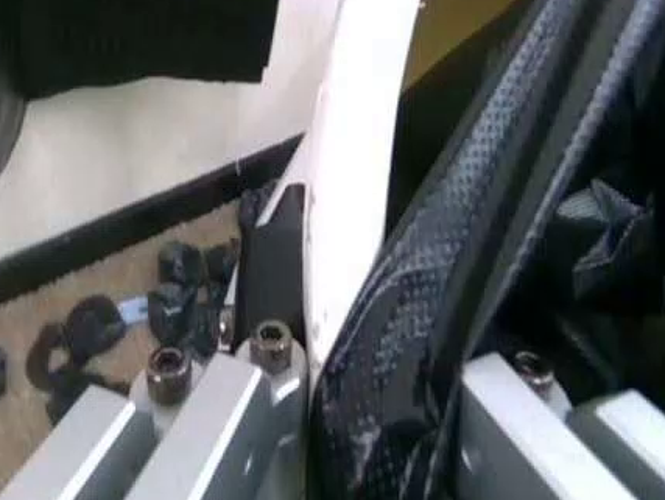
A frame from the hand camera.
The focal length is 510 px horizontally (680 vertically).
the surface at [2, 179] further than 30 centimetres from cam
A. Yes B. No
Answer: A
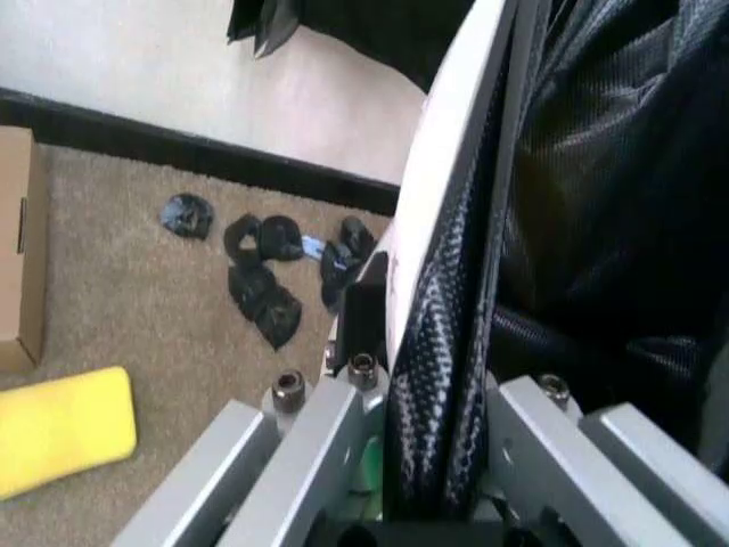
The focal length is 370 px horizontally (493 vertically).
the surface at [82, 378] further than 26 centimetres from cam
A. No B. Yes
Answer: B
